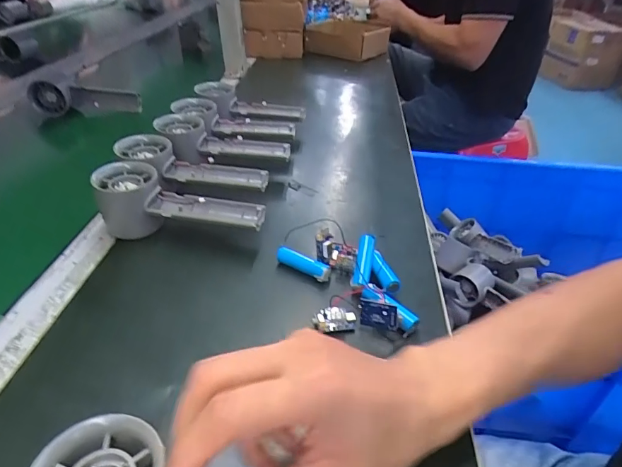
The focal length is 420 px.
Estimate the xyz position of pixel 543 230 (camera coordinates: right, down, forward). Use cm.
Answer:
(49.3, -0.7, 89.6)

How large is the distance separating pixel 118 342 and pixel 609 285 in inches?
14.32

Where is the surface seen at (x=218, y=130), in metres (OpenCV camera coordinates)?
(-0.119, -0.132, 0.543)

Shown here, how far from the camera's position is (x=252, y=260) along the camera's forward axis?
1.380 feet

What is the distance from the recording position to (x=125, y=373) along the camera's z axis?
0.307 meters

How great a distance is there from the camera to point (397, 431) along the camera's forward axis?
7.70 inches

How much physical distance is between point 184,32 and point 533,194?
83.2 centimetres

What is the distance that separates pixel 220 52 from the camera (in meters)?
0.818

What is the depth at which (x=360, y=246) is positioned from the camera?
14.81 inches

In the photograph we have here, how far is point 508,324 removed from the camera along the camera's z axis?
0.279 m

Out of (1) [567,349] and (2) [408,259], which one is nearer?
(1) [567,349]

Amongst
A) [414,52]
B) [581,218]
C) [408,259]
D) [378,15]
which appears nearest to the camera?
[408,259]

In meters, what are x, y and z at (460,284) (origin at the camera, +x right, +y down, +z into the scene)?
(0.230, 0.078, 0.651)

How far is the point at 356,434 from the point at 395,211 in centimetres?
29.9

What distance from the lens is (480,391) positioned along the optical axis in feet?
0.765

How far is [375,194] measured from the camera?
1.572 feet

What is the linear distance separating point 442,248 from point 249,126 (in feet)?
1.337

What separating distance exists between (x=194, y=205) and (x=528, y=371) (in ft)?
0.998

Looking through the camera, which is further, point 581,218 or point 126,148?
point 581,218

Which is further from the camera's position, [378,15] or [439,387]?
[378,15]

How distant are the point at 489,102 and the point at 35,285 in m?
1.145

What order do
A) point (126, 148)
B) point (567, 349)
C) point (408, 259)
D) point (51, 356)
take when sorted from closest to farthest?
point (567, 349)
point (51, 356)
point (408, 259)
point (126, 148)

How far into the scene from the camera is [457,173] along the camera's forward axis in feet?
2.640
